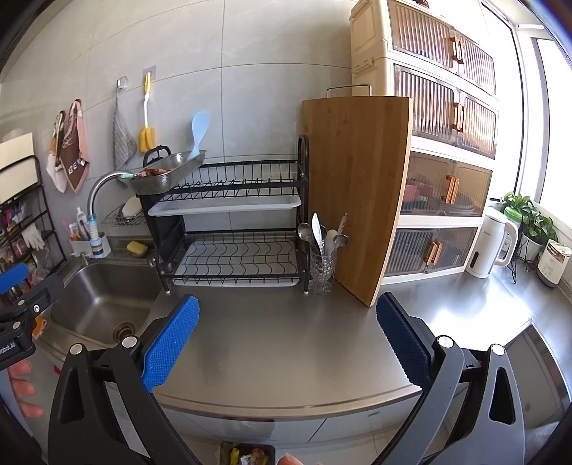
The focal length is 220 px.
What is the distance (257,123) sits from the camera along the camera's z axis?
602 mm

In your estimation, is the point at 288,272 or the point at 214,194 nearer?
the point at 214,194

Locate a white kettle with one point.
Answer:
(493, 247)

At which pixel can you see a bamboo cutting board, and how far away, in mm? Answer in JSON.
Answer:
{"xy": [354, 193], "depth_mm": 485}

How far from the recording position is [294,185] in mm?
431

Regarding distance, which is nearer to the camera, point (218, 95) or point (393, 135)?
point (393, 135)

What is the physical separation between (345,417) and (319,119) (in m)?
0.685

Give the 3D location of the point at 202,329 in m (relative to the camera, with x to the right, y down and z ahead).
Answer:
(-0.198, 0.226, 0.464)

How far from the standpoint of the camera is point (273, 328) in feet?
1.574

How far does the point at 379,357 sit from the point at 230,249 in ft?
1.769

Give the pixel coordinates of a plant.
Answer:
(529, 215)

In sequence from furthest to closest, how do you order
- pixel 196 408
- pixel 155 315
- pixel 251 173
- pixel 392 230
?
1. pixel 251 173
2. pixel 155 315
3. pixel 392 230
4. pixel 196 408

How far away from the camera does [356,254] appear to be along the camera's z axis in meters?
0.525

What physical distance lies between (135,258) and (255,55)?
2.751ft

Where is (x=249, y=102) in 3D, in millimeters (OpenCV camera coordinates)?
(-108, -396, 566)

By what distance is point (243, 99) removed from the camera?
561 mm

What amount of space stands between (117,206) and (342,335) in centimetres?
89.2

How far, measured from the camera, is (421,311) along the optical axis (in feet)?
1.616

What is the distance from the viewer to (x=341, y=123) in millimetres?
453

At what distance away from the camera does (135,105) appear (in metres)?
0.520
